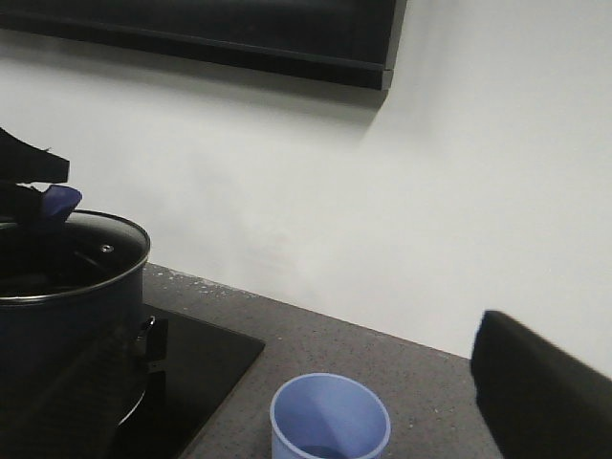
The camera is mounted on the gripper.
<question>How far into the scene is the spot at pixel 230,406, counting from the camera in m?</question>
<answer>0.465 m</answer>
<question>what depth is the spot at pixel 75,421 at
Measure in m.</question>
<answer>0.082 m</answer>
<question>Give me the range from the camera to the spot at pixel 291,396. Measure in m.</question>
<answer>0.356 m</answer>
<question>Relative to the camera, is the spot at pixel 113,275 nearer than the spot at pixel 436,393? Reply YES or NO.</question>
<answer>YES</answer>
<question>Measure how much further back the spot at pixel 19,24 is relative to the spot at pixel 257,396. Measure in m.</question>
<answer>0.085 m</answer>
